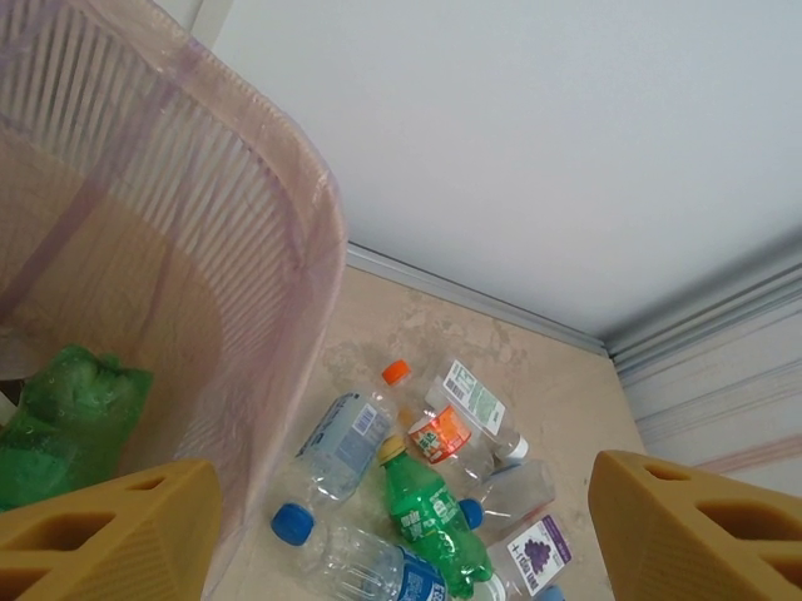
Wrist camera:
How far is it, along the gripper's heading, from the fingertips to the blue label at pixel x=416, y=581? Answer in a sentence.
The blue label at pixel x=416, y=581 lies ahead of the gripper tips, along the gripper axis, by 18.9 cm.

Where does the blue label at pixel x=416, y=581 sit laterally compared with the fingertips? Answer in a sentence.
The TCP must translate sideways to align with the blue label at pixel x=416, y=581, by 1.5 cm to the right.

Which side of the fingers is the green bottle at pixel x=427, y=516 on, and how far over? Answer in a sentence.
The left-right offset of the green bottle at pixel x=427, y=516 with respect to the end effector is 2.7 cm to the right.

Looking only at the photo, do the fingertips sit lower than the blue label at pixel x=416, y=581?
No.

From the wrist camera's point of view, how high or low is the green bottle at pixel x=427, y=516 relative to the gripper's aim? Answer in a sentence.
In the eye-in-hand camera, the up/down gap between the gripper's aim and the green bottle at pixel x=427, y=516 is 31.3 cm down.

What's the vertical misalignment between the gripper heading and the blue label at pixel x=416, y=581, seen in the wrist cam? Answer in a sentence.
The gripper-frame vertical offset from the gripper line to the blue label at pixel x=416, y=581 comes out to 31.7 cm down.

